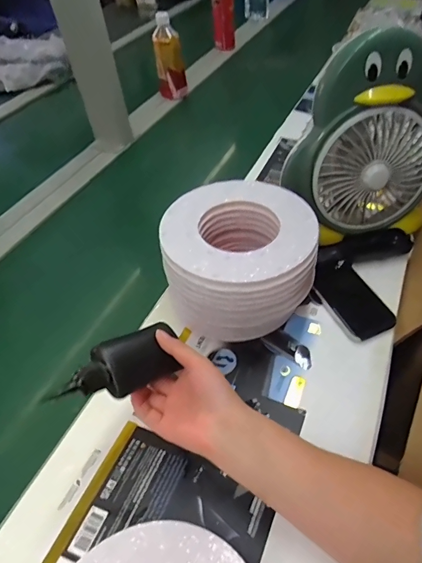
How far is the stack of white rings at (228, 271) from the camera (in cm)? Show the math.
Opposite edges: (238, 180), (238, 342)
True size ≈ 22.2 cm
Apparent size = 342 − 180 = 162 px
Focal length ≈ 400 px
Distance from the camera = focal length × true size / apparent size = 400 × 22.2 / 162 = 54.8 cm
